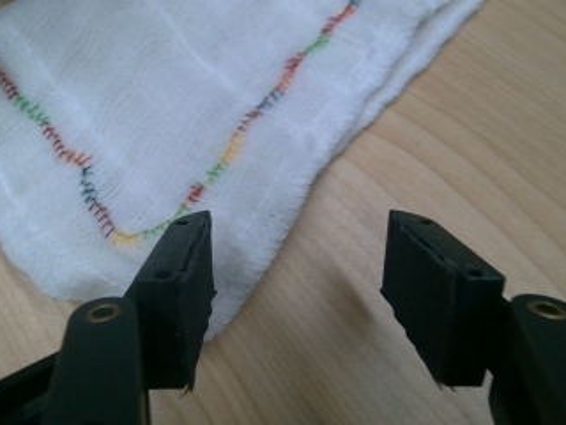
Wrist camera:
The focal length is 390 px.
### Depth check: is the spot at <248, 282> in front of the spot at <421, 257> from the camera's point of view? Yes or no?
No

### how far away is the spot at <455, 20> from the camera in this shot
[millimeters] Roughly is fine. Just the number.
176

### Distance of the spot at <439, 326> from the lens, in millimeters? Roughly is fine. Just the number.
73

